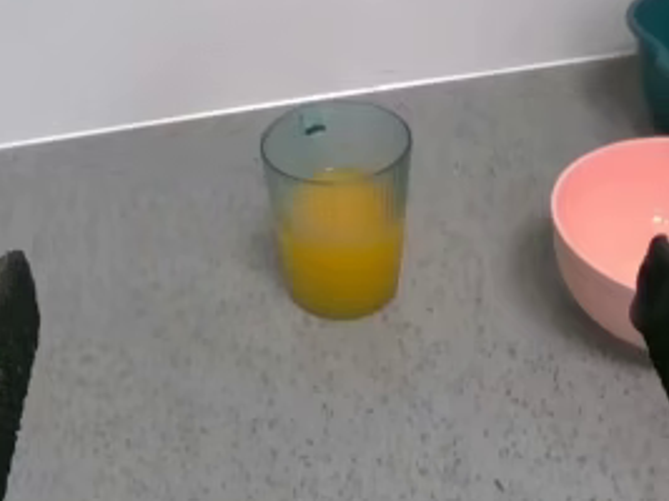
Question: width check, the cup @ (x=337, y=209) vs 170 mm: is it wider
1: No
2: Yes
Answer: 1

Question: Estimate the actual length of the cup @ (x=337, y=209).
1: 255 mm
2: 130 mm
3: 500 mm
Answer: 2

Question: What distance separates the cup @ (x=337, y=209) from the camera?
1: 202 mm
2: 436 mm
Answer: 2

